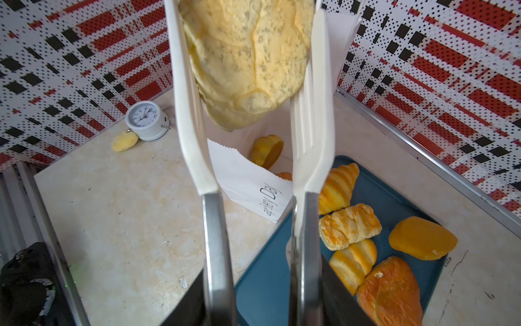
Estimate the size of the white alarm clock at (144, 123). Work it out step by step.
True span: about 8.0 cm
Edges: (135, 133), (160, 108)
Apparent span = sqrt((160 - 135)^2 + (133 - 108)^2) = 35 px
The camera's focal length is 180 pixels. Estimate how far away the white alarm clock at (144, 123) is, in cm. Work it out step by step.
Distance from the camera = focal length * true span / apparent span = 180 * 8.0 / 35 = 41.1 cm
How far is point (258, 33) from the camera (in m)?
0.094
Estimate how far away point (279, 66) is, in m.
0.100
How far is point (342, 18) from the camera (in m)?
0.215
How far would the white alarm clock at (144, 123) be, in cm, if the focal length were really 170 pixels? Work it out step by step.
Distance from the camera = focal length * true span / apparent span = 170 * 8.0 / 35 = 38.9 cm
